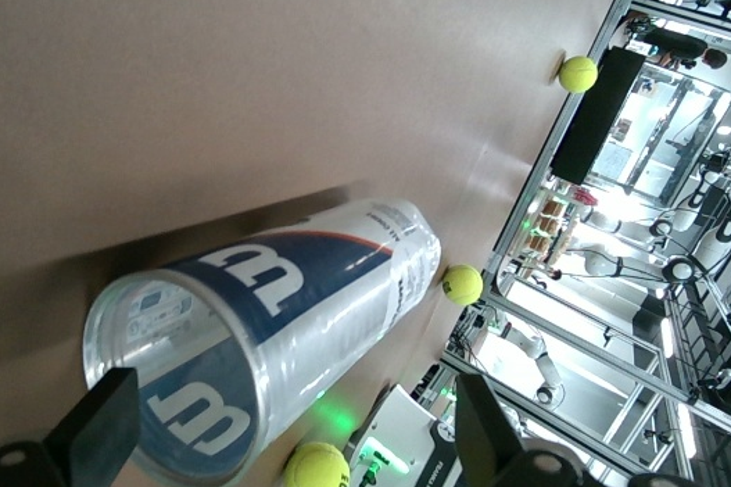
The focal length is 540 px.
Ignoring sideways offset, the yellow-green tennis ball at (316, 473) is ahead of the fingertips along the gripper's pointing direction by 0.334 metres.
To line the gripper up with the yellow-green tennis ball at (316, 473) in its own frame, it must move 0.234 metres down.
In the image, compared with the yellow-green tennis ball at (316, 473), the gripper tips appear higher.
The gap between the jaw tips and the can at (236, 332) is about 0.029 metres.
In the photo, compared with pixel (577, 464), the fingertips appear higher.
